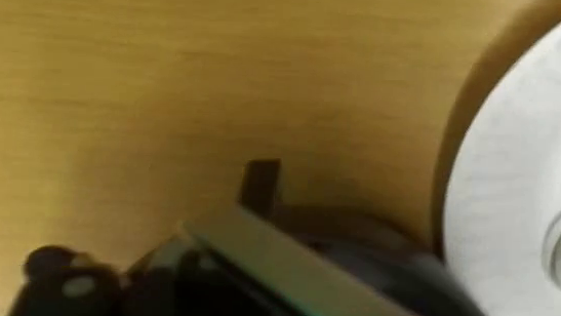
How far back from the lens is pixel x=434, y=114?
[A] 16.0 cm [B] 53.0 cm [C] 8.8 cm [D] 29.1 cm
[D]
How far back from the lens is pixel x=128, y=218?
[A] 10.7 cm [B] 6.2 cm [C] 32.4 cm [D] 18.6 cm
[C]
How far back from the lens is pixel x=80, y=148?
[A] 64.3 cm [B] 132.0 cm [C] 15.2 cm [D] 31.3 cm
[D]
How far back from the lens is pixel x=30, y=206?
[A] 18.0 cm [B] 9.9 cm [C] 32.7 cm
[C]
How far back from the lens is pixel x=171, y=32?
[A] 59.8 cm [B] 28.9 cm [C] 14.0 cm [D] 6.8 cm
[B]
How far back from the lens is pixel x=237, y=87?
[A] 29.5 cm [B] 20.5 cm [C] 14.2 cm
[A]
